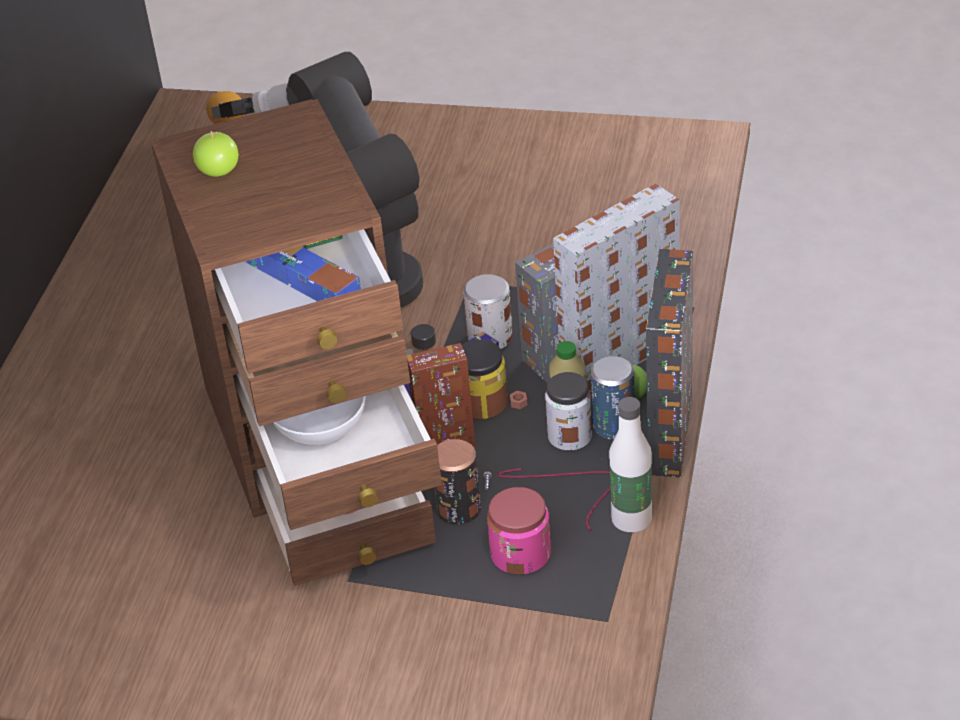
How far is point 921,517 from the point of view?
3892 mm

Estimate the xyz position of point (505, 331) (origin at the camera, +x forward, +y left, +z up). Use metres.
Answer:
(3.142, -0.042, 0.047)

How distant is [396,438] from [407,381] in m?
0.102

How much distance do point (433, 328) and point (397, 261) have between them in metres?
0.141

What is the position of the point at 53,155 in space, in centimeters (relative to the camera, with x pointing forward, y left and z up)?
(335.1, 74.4, 35.7)

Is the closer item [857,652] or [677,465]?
[677,465]

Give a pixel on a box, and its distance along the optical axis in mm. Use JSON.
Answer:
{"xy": [669, 361], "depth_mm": 2761}

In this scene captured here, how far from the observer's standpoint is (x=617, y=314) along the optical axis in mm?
3010

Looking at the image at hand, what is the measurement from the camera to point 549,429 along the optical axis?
9.729ft

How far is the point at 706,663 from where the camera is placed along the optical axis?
3.650 meters

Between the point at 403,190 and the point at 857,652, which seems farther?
the point at 857,652

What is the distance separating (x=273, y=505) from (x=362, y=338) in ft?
1.195

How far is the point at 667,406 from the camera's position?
9.255 ft

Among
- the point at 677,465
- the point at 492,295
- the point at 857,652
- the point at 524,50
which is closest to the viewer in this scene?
the point at 677,465

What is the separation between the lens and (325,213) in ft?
8.713

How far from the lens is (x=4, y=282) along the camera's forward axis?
10.504 ft

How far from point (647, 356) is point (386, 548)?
0.472m

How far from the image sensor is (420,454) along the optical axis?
2.598 meters
